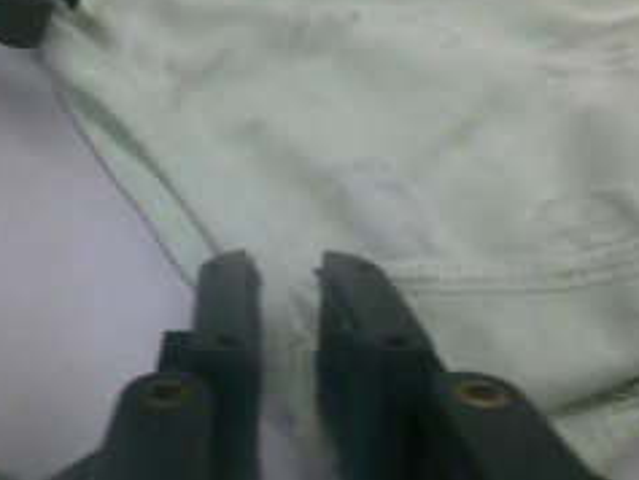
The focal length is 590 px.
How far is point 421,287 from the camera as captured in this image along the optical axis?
0.097m

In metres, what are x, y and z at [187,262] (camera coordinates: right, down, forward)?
(-0.026, 0.005, 0.113)

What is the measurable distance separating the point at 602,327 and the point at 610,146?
3.3 centimetres

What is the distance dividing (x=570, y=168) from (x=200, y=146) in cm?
7.2

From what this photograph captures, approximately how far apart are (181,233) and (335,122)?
0.039 metres

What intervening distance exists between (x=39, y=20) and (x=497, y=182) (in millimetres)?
105

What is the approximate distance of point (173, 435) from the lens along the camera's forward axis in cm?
5.8

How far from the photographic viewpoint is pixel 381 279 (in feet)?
0.291

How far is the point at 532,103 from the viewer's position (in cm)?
11.6

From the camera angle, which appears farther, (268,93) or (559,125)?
(268,93)

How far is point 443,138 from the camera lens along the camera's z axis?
114 millimetres

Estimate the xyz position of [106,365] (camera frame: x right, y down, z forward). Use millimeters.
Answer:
(-45, 26, 117)

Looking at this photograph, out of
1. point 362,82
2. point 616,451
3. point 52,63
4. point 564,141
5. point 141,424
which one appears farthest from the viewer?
point 52,63

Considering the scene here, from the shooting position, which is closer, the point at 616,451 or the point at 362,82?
the point at 616,451

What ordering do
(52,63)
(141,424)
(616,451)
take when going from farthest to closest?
(52,63)
(616,451)
(141,424)

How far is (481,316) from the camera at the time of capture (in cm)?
9.5

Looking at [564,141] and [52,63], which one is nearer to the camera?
[564,141]

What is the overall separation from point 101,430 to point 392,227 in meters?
0.069

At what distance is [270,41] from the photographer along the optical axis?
14.2cm

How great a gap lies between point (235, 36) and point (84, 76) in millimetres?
41

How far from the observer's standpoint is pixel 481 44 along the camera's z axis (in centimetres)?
12.9

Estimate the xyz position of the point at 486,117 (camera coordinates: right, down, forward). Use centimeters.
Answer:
(3.0, -2.3, 11.5)

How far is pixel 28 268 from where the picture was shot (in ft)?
0.422
